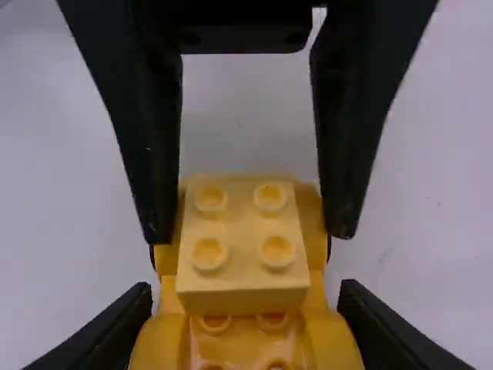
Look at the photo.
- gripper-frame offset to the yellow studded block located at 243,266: 0.2 centimetres to the left / 2.2 centimetres up / 1.0 centimetres back
